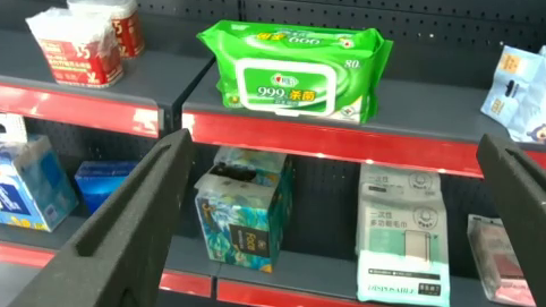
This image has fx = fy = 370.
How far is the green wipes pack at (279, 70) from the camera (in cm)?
42.7
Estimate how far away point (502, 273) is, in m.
0.728
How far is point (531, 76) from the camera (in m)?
0.431
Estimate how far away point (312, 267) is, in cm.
74.4
